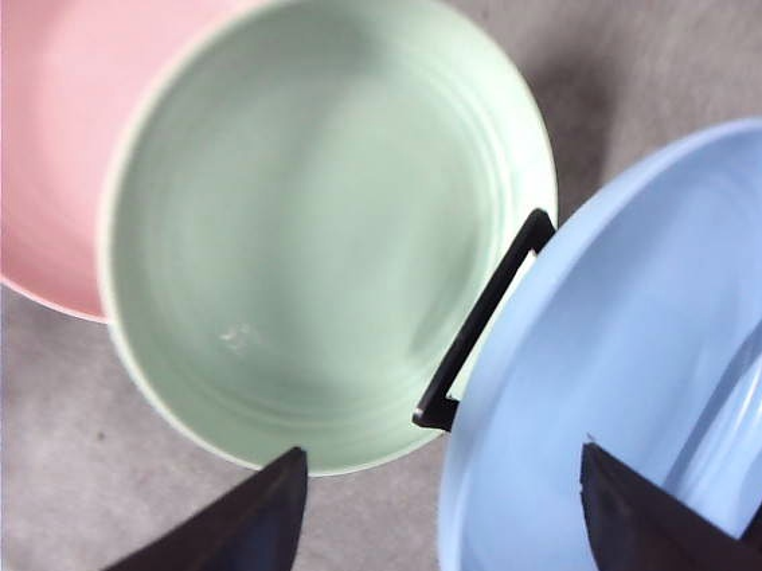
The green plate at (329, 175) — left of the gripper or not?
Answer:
Yes
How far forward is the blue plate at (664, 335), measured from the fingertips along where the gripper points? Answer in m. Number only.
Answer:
0.101
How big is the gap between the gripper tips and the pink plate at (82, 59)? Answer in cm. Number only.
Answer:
28.5
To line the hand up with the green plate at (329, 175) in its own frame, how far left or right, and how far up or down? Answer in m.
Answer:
left by 0.047, up by 0.037
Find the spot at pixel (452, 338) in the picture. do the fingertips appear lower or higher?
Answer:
Lower
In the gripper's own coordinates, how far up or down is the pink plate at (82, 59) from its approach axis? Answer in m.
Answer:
up by 0.083
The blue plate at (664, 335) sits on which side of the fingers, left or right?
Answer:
right
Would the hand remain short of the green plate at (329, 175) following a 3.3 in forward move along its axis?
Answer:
Yes
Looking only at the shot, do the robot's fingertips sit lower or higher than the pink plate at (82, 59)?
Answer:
Lower
